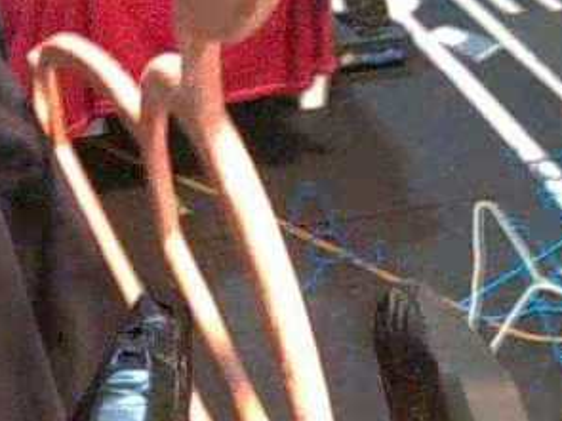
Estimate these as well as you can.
What's the camera depth reading for the spot at (471,248) in centimetres?
124.7 cm
Give me the depth of the spot at (385,273). In centimetres, please.
118.8 cm
Along the viewing direction, how far away is the spot at (366,21) in centimetres?
113.5 cm
Say the depth of the spot at (458,92). In centimetres, please.
156.4 cm
How far is the spot at (288,351) from where the picture was taken in centimetres?
10.4 cm
The spot at (458,92) to the spot at (288,351), how far in centimetres?
152.0 cm
Along the viewing direction, how far away is the spot at (153,351) in centimetres?
8.8 cm
What's the z-distance of the spot at (484,88) from the camera in centimetres?
158.7 cm
